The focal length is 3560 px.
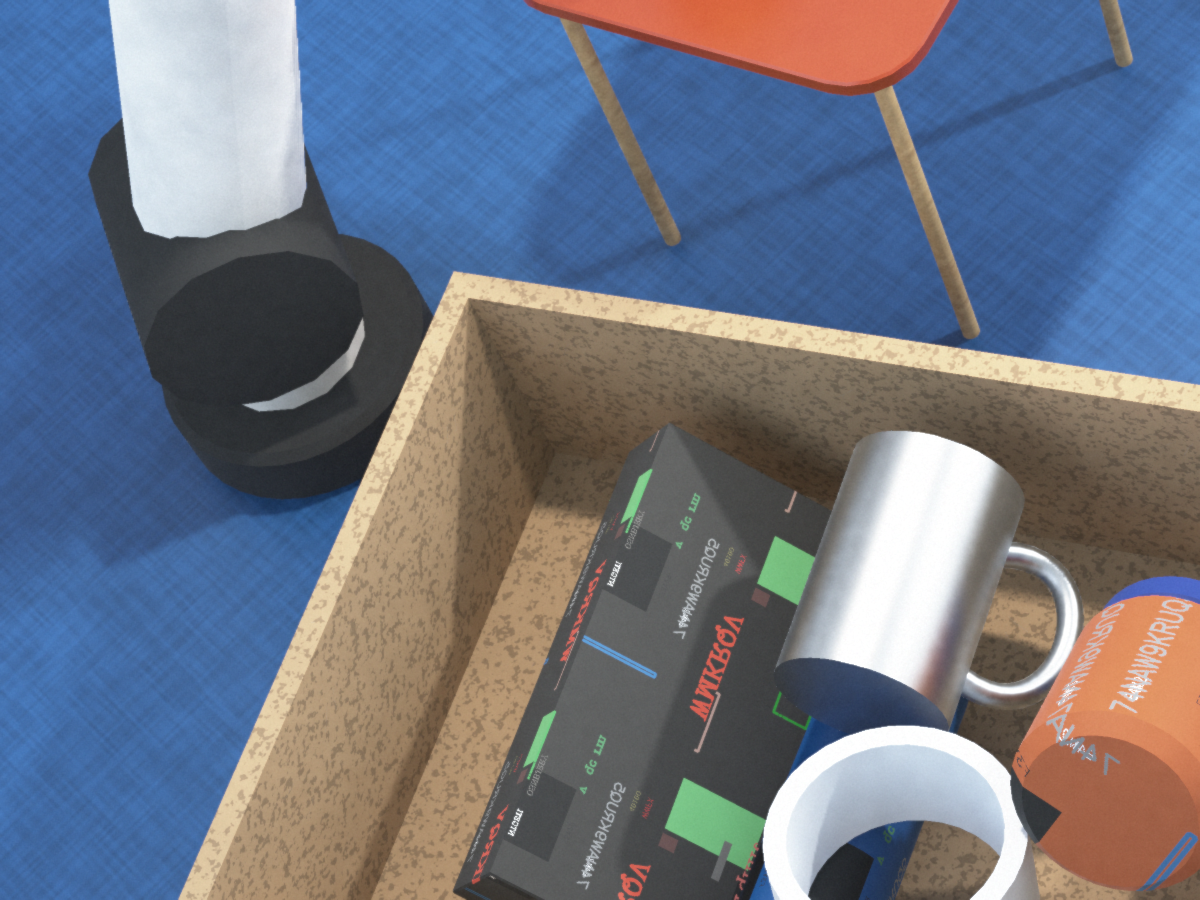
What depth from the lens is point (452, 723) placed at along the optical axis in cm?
143.6

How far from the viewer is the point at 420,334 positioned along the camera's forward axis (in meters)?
1.510

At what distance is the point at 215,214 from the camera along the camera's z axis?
4.592 ft

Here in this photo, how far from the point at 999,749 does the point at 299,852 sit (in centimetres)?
26.9

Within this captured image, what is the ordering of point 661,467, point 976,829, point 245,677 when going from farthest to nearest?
point 245,677 > point 661,467 > point 976,829

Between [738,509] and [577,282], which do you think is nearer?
[738,509]

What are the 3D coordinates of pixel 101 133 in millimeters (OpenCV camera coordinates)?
(-234, -148, 1669)

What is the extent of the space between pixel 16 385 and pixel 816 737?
1.518 feet

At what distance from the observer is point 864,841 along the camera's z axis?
1291mm

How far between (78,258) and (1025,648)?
0.504 m

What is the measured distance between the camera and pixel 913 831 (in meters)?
1.311

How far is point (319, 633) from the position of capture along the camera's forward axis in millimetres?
1334

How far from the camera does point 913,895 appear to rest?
52.64 inches

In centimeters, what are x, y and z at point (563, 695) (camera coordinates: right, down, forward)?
(-1.4, 9.1, 131.9)

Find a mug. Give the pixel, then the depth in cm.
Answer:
[915,590], 126.7 cm

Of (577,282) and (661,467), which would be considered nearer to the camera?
(661,467)

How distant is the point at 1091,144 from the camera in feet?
4.925

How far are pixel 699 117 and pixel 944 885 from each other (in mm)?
398
